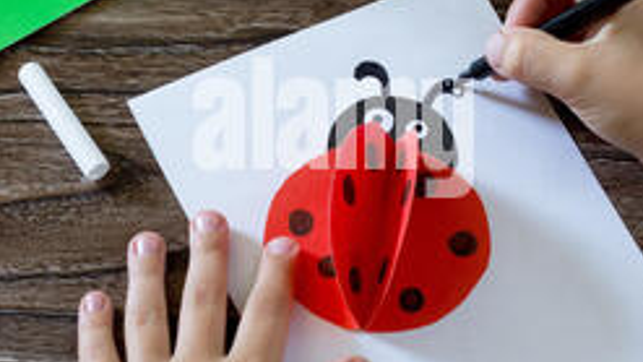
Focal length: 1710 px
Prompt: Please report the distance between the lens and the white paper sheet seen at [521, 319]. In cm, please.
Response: 68.7 centimetres

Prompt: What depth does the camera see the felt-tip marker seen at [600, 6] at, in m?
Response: 0.685 metres

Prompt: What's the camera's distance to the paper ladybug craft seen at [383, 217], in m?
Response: 0.683 metres

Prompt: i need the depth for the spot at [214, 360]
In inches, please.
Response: 26.3 inches

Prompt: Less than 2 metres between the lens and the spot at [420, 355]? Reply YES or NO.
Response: YES

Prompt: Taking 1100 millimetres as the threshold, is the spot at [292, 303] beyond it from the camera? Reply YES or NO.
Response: NO

